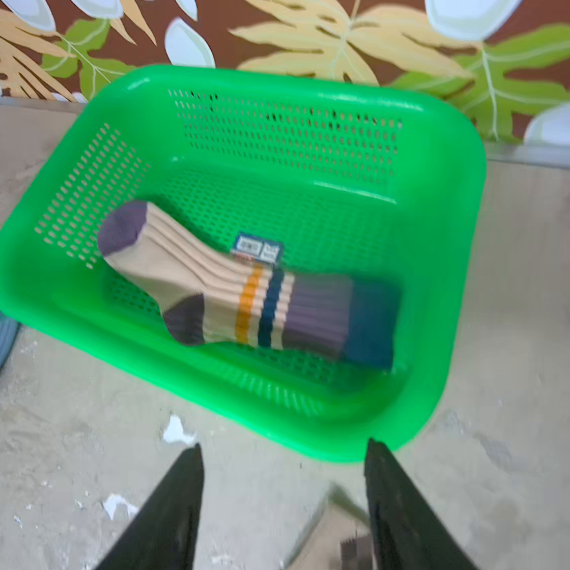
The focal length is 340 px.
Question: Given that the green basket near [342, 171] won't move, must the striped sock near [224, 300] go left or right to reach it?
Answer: Right.

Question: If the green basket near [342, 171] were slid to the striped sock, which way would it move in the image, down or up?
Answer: Down.

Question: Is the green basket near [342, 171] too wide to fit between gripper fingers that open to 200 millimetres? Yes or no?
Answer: Yes.

